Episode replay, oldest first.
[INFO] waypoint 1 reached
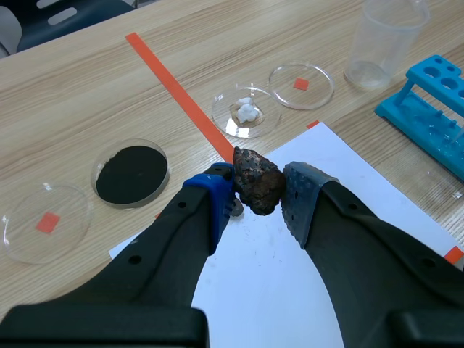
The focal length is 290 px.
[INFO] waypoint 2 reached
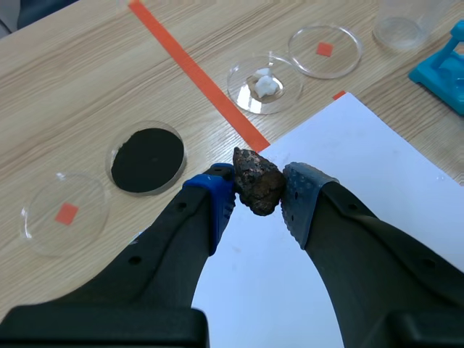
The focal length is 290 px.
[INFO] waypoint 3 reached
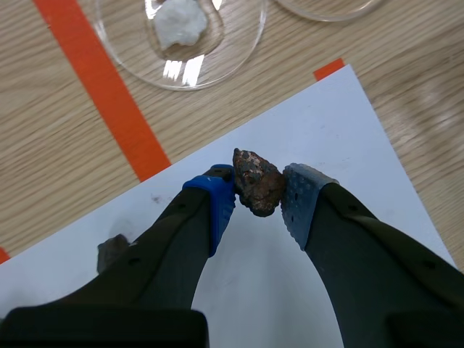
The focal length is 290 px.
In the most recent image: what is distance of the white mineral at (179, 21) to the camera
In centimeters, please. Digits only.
14.3
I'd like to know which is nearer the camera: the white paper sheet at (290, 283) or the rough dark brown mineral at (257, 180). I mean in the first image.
rough dark brown mineral
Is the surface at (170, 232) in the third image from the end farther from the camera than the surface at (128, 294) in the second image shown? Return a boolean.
true
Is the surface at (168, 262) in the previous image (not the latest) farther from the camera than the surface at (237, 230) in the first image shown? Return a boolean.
false
